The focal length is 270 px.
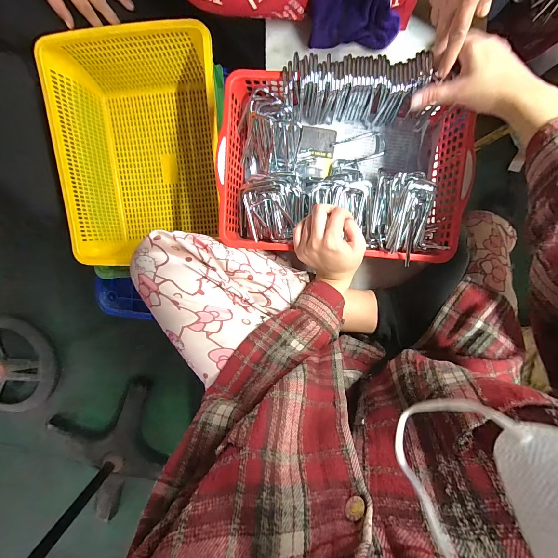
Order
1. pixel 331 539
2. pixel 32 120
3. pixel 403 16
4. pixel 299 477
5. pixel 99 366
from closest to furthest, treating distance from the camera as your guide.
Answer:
pixel 331 539 < pixel 299 477 < pixel 403 16 < pixel 32 120 < pixel 99 366

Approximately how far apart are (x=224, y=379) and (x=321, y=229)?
0.831ft

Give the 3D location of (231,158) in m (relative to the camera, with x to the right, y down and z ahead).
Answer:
(-0.076, -0.191, 0.435)

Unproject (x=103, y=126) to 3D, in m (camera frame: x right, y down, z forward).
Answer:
(-0.368, -0.322, 0.577)

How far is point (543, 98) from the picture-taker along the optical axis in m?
0.307

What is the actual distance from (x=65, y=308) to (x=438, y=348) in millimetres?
1289

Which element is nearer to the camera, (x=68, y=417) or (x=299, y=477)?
(x=299, y=477)

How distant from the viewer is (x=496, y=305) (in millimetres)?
437

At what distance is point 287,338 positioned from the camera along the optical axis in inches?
15.44

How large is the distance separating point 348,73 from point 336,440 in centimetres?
46.0

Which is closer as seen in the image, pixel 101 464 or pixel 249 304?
pixel 249 304

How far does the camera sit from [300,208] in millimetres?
454

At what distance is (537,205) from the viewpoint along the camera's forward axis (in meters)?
0.310

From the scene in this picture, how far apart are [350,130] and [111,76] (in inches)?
19.22

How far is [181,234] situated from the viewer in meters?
0.435

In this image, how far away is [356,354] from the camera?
17.06 inches

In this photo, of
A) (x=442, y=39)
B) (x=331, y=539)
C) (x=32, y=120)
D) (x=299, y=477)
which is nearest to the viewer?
(x=331, y=539)

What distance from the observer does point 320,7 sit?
1.348 ft

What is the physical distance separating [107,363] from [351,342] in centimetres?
111.8

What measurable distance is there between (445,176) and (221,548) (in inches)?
20.67

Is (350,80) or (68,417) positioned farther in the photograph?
(68,417)

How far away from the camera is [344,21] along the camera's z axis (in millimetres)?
436

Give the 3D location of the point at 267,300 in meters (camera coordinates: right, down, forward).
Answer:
(-0.018, 0.035, 0.435)
